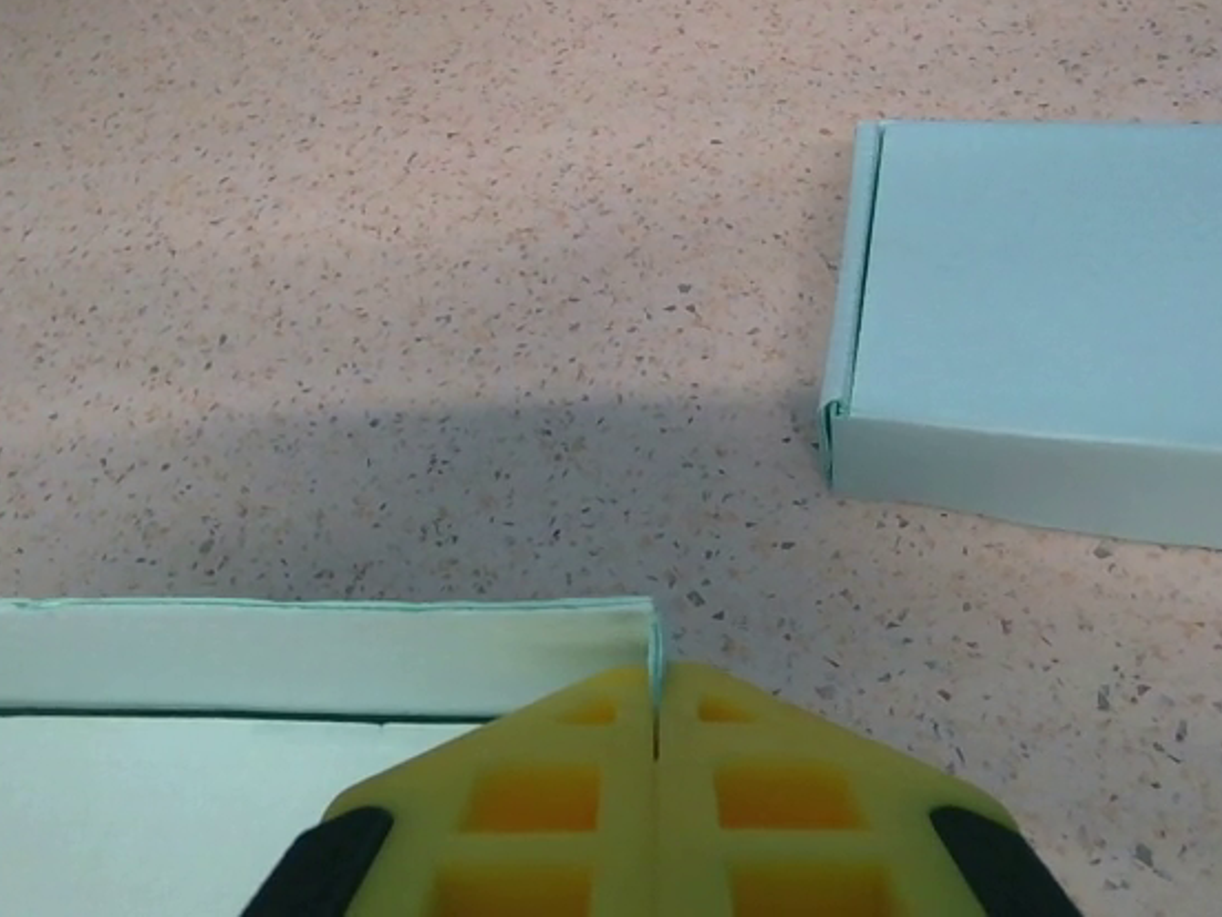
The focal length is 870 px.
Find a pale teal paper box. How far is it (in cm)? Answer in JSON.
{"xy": [1090, 331], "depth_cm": 20.2}
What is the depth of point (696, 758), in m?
0.071
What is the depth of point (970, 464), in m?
0.207
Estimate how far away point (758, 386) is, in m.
0.261
